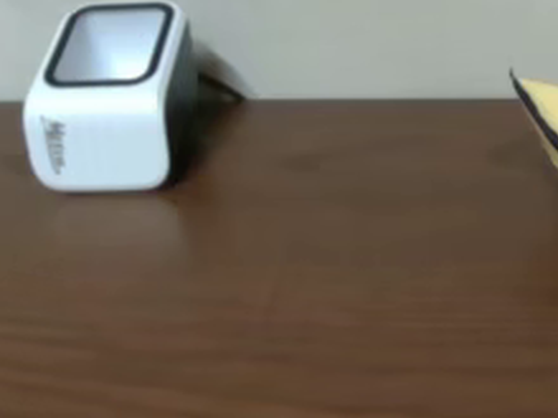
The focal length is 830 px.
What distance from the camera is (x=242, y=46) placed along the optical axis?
2.012ft

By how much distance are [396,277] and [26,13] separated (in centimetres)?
37.4

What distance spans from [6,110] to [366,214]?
0.339 metres

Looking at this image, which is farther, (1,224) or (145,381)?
(1,224)

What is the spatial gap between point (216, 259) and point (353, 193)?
3.85 inches

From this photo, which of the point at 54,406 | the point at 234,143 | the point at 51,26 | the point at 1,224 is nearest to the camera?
the point at 54,406

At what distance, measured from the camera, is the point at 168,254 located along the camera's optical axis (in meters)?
0.465

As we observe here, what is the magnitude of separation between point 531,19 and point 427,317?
26.5 centimetres

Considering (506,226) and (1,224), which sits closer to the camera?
(506,226)

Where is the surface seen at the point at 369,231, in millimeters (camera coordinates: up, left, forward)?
(-13, -52, 462)

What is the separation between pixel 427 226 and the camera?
0.460m

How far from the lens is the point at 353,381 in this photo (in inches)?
14.08

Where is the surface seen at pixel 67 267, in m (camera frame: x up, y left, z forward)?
(-0.032, 0.113, 0.467)

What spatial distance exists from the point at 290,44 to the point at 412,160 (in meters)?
0.138

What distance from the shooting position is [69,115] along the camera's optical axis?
500 mm

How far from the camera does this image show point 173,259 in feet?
1.515

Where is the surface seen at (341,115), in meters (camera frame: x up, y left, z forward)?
(0.069, -0.048, 0.605)

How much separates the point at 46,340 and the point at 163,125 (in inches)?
5.76

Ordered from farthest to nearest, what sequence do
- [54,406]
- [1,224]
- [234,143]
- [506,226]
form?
1. [234,143]
2. [1,224]
3. [506,226]
4. [54,406]

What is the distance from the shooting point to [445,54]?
0.579 m

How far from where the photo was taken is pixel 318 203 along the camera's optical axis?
497 millimetres

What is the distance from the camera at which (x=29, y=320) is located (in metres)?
0.429

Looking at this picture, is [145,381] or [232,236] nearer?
[145,381]
